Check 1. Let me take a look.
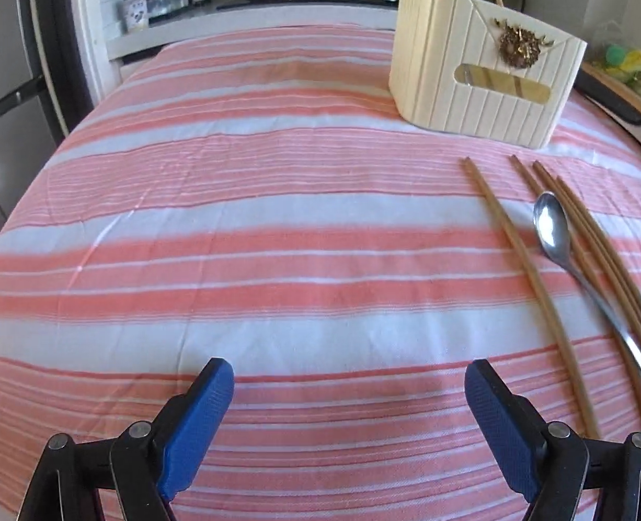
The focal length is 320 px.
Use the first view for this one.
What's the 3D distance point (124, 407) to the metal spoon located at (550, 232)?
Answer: That's roughly 237 mm.
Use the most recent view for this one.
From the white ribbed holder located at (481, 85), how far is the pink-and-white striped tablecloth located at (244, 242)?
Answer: The distance is about 220 mm.
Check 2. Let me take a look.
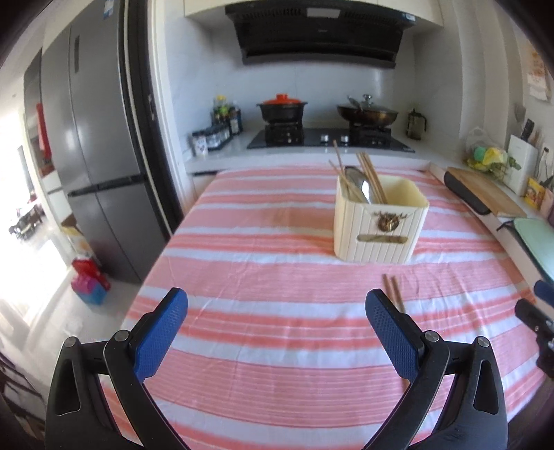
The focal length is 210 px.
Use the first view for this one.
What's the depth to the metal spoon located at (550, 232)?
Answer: The depth is 155 mm.
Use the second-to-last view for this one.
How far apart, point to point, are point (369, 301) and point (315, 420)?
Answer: Looks like 58 mm.
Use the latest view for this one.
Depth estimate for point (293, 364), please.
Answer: Its depth is about 238 mm.
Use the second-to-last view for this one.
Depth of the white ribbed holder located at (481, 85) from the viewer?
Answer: About 212 mm from the camera.
